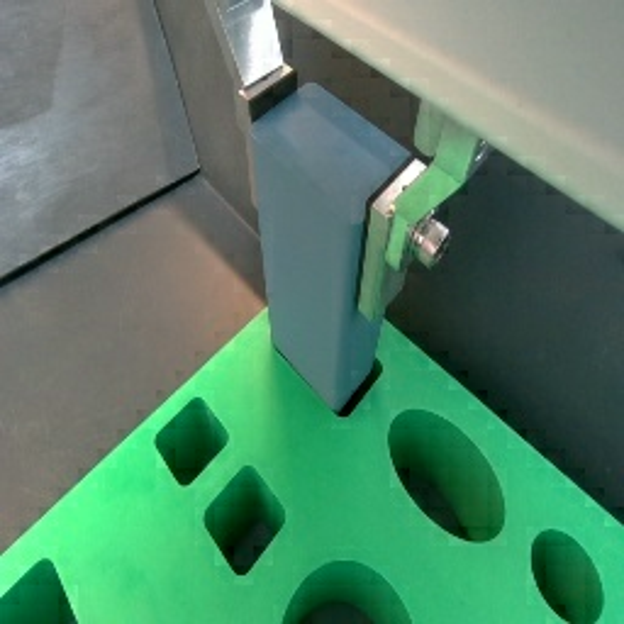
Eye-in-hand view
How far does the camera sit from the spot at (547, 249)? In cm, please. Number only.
17.7
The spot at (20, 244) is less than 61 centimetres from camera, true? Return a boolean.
true
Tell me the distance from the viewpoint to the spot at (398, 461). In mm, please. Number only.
214
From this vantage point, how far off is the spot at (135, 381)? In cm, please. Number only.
25.4
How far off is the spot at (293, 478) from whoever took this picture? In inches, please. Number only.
6.7
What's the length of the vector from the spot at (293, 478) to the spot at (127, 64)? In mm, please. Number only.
332
